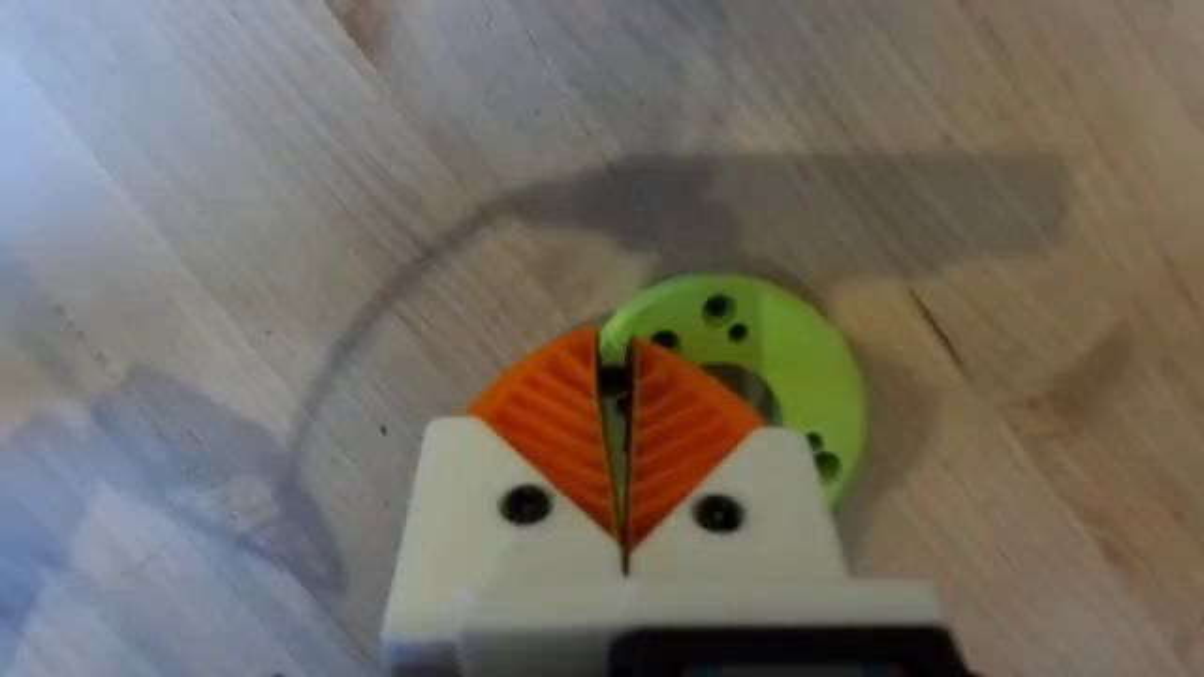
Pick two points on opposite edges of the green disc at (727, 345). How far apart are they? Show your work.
Real size ≈ 8.2 cm
Edge pixels: (640, 292), (865, 430)
Size in pixels = √((865 − 640)² + (430 − 292)²) = 264 px
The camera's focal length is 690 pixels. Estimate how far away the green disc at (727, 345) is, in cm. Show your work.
Depth = focal length × real size / size in pixels = 690 × 8.2 / 264 = 21.4 cm
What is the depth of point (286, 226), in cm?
22.2
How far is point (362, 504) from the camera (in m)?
0.237
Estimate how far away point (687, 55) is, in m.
0.207
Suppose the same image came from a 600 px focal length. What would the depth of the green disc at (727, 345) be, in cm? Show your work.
Depth = focal length × real size / size in pixels = 600 × 8.2 / 264 = 18.6 cm
